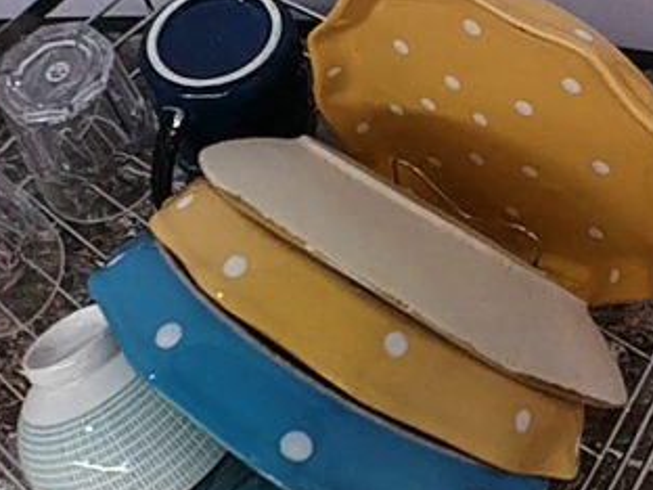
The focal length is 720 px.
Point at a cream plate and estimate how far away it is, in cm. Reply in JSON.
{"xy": [438, 273], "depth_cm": 21.0}
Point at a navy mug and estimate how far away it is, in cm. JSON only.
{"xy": [224, 59], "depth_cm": 33.8}
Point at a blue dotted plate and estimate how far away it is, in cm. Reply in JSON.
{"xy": [327, 451], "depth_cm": 18.0}
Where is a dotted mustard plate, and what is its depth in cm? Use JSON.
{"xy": [471, 86], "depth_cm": 29.5}
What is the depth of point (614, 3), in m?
0.49
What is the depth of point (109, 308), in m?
0.21
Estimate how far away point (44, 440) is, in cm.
24.9
